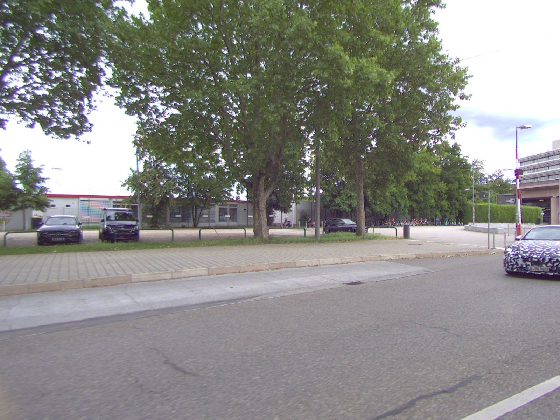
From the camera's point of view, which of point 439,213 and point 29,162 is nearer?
point 29,162

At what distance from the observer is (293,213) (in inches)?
1925

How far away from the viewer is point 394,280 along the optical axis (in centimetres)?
867

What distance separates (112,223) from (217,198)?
19.9m

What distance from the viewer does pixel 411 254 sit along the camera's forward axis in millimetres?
14125

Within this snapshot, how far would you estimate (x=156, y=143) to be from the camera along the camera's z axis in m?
22.5

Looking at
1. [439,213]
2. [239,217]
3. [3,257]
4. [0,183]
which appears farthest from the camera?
[439,213]

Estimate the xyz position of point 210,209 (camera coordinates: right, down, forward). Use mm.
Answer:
(-8705, -105, 43878)

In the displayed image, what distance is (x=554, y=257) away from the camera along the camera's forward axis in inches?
351

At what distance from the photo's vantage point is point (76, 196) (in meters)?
36.8

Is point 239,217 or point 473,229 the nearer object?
point 473,229

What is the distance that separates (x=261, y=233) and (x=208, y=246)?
5.11 meters

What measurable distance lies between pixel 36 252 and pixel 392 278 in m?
12.2

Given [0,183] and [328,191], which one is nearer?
[0,183]

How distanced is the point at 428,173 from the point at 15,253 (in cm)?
5332

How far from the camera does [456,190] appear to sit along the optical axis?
191 ft

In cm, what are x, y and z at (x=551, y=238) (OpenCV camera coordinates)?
(779, 78, 960)

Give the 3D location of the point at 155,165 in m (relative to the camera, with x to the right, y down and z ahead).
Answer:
(-13.47, -4.64, 37.92)

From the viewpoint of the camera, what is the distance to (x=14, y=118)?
19699mm

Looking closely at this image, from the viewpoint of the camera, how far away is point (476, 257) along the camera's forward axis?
13876 mm

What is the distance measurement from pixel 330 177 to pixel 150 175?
22998 mm

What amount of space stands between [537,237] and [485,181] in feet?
233

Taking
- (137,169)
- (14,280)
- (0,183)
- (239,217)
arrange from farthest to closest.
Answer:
1. (239,217)
2. (137,169)
3. (0,183)
4. (14,280)
